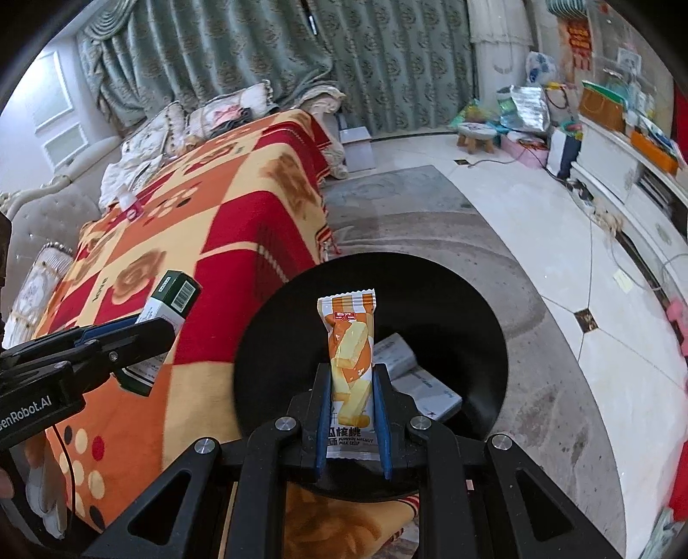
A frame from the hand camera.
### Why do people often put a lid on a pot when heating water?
A lid keeps the heat in, so the water boils sooner.

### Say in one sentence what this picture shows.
A robot gripper holds a wrapped snack above a round black container in a bedroom, while another gripper at the left holds a green and white box.

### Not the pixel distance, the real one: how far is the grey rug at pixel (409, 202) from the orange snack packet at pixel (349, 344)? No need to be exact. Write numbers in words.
one hundred nine centimetres

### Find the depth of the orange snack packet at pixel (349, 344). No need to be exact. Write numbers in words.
twelve centimetres

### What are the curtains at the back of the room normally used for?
Blocking light and giving privacy

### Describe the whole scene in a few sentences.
This is a bedroom with a large bed covered in a red, orange and cream patterned cover, and patterned grey-green curtains behind it. Two robot grippers are working beside the bed, near a round black container with white boxes inside. On the right, a white cabinet and the tiled floor near it are cluttered with household things.

